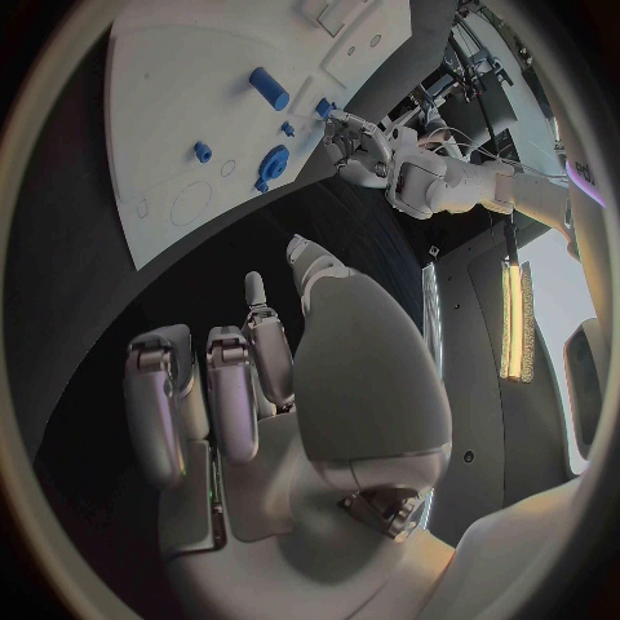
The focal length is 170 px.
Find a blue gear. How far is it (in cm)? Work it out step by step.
Position in the image: (277, 160)
Endpoints: (256, 188), (286, 148)
Apparent span = √((286 − 256)² + (188 − 148)²) = 50 px
Physical span ≈ 7.8 cm
Depth = focal length × physical span ÷ apparent span = 170 × 7.8 ÷ 50 = 26.5 cm
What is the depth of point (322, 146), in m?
0.38
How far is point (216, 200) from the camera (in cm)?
22.6
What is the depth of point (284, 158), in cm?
25.6
